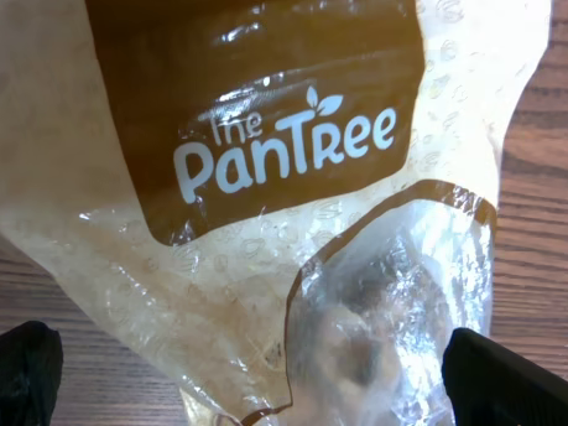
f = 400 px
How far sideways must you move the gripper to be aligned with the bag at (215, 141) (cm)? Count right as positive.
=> -0.8
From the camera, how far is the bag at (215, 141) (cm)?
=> 10.8
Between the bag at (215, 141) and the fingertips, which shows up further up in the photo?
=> the bag at (215, 141)
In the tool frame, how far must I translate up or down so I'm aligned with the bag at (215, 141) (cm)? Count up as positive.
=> 4.0
